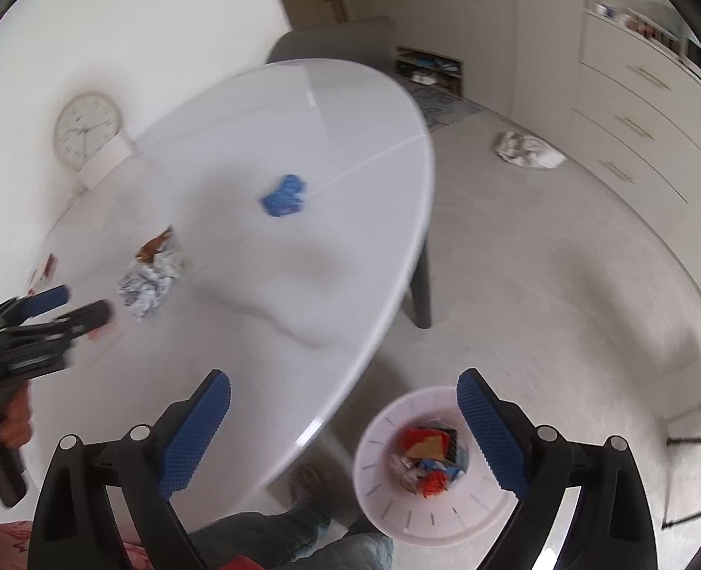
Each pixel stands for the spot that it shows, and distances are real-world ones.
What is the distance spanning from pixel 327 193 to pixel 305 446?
9.92 inches

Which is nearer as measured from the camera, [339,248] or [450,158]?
[339,248]

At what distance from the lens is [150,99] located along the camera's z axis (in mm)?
614

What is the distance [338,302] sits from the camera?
244 millimetres

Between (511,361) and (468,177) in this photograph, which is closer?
(511,361)

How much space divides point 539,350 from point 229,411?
0.996m

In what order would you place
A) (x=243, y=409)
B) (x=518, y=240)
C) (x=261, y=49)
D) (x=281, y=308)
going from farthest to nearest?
(x=518, y=240) → (x=261, y=49) → (x=281, y=308) → (x=243, y=409)

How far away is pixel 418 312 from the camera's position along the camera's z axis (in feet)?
2.847

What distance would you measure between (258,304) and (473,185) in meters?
1.301

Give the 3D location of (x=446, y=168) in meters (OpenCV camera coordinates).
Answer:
(0.490, -0.592, 1.340)

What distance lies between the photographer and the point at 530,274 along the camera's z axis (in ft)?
3.234

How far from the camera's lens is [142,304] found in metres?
0.271

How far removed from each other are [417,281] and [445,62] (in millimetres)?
1818

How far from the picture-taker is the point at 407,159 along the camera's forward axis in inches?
12.49

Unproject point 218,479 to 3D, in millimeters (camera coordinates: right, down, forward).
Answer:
(-109, 162, 185)

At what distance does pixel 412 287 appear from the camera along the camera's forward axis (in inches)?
29.01

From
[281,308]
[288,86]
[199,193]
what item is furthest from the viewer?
[288,86]

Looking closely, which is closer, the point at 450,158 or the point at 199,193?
the point at 199,193

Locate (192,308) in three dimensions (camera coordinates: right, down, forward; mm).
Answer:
(-165, 24, 274)

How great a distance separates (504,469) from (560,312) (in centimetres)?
111.1

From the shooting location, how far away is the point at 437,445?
49.1 cm

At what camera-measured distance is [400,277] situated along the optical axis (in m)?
0.244

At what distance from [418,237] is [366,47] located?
67.9 centimetres
